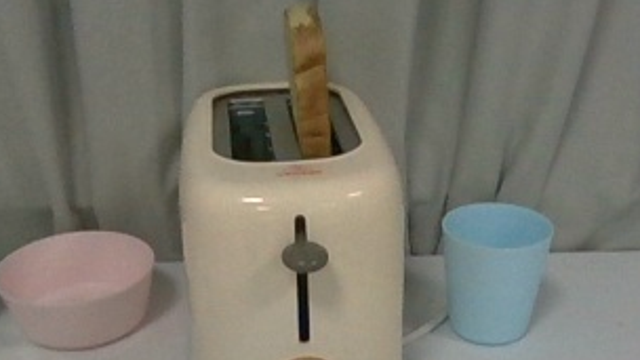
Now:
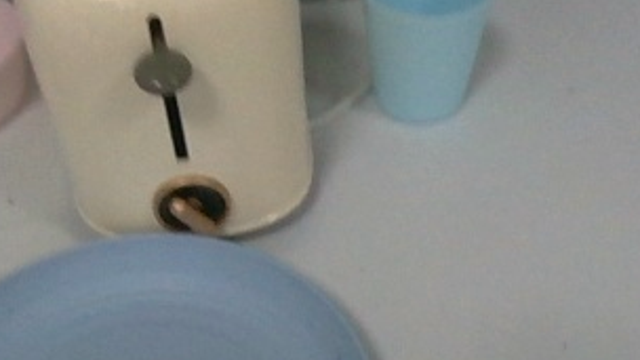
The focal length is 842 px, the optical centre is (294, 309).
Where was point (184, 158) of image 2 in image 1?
[305, 341]
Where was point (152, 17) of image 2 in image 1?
[298, 216]
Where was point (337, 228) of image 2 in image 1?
out of view
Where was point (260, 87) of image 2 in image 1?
[372, 282]
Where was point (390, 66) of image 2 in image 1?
[466, 293]
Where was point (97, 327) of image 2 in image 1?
out of view
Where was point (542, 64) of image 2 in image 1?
[592, 306]
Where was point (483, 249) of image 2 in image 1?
out of view
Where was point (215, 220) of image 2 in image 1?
out of view
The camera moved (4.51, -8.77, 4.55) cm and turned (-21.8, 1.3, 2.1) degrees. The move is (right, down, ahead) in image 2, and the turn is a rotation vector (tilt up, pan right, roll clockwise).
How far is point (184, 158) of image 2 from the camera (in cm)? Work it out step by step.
Match in image 1: (305, 341)
Lens distortion: small
Without the rotation = (305, 341) rotated by (21.8, -1.3, -2.1) degrees = (281, 9)
Disparity in y = 9 − 158 = -149 px
Pixels from centre = 9 − 309 = -300 px
Depth = (focal length × move down − pixels from centre × move ahead) / disparity = (842 × (-8.77) − (-300) × 4.55) / (-149) = (-7384.34 − (-1365)) / (-149) = -6019.34 / (-149) = 40.4 cm
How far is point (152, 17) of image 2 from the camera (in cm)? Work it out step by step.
Match in image 1: (298, 216)
Lens distortion: small
Without the rotation = (298, 216) rotated by (21.8, -1.3, -2.1) degrees = (268, -140)
Disparity in y = -140 − 17 = -157 px
Pixels from centre = -140 − 309 = -449 px
Depth = (focal length × move down − pixels from centre × move ahead) / disparity = (842 × (-8.77) − (-449) × 4.55) / (-157) = (-7384.34 − (-2042.95)) / (-157) = -5341.39 / (-157) = 34.0 cm
